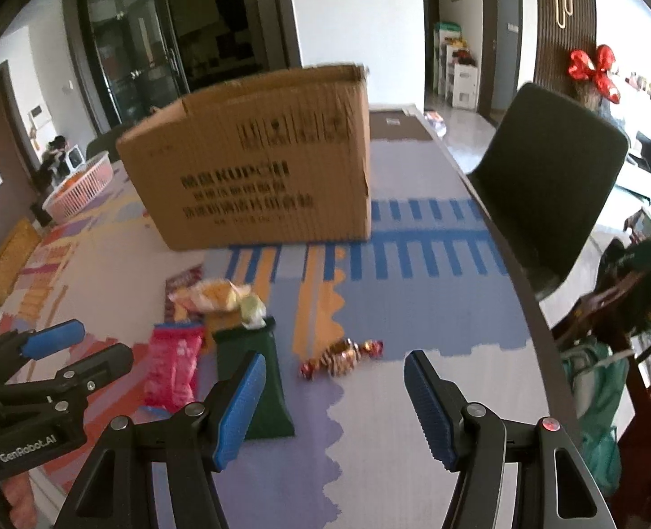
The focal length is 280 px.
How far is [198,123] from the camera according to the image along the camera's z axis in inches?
6.99

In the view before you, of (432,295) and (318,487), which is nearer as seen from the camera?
(318,487)

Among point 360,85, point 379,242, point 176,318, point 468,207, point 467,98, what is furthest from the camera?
point 467,98

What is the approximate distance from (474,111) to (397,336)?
144.30 inches

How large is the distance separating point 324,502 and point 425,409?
0.108 meters

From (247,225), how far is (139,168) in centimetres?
12.6

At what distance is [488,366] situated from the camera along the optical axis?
0.167 m

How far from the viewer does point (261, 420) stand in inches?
6.21

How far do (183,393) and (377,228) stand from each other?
0.233 m

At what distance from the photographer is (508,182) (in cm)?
57.7

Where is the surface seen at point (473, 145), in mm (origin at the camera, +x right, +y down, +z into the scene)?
(1279, -1069, 2019)

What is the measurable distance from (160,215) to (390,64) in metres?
1.316

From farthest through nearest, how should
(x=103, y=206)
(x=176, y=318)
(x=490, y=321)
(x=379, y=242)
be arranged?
(x=103, y=206), (x=379, y=242), (x=176, y=318), (x=490, y=321)

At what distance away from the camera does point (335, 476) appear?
0.441 ft

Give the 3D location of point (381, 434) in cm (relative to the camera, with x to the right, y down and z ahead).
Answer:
(3.5, 10.8, 15.0)

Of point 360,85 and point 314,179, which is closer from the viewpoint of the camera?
point 360,85

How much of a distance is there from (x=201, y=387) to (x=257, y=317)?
2.86 inches

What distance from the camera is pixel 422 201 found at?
0.302m

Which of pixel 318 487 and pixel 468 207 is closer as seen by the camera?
pixel 318 487

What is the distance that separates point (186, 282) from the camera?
0.249 meters

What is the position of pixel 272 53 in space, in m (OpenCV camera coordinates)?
(-0.306, -1.183, 1.196)

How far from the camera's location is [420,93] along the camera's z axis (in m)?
1.151

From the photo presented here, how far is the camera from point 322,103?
0.165 m
